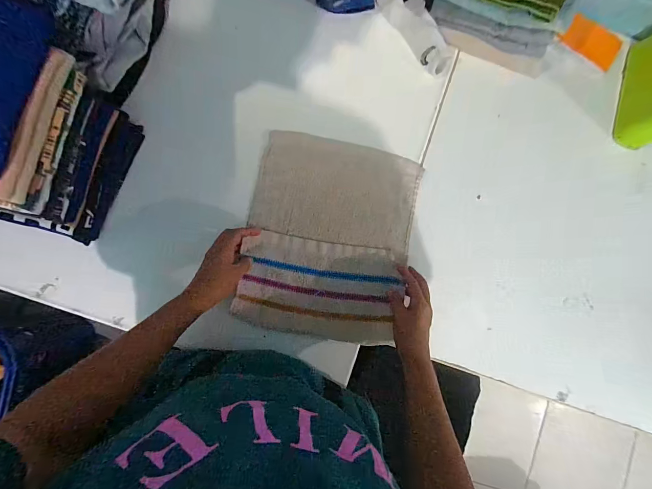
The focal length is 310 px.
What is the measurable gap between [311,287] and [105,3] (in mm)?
454

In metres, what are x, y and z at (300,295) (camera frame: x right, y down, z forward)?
(-0.042, 0.083, 0.513)

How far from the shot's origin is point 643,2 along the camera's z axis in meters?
0.528

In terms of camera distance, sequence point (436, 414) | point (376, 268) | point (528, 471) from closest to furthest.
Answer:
1. point (436, 414)
2. point (376, 268)
3. point (528, 471)

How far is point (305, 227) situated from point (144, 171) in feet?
0.916

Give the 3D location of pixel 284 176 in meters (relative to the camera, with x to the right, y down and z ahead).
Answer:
(-0.069, -0.113, 0.526)

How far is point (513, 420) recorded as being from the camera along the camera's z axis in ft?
4.085

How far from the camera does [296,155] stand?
0.531 m

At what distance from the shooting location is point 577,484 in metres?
1.224

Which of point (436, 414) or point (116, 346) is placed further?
point (436, 414)

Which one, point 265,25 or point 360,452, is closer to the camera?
point 360,452

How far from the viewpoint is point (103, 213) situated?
1.578 feet

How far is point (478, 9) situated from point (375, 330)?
1.797 ft

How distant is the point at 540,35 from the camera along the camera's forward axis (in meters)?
0.509

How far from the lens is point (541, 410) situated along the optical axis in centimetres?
123.0

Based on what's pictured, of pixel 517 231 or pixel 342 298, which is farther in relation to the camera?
pixel 517 231

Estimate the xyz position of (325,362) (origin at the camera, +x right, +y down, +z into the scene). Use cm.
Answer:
(-0.1, 19.4, 51.5)

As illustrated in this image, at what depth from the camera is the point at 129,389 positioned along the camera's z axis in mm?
318

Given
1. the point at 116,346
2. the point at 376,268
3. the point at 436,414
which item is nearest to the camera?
the point at 116,346

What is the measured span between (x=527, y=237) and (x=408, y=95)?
493 millimetres

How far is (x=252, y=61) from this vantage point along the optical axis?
525 millimetres

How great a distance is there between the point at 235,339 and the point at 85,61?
0.438 m

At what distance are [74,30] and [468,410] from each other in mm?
1048
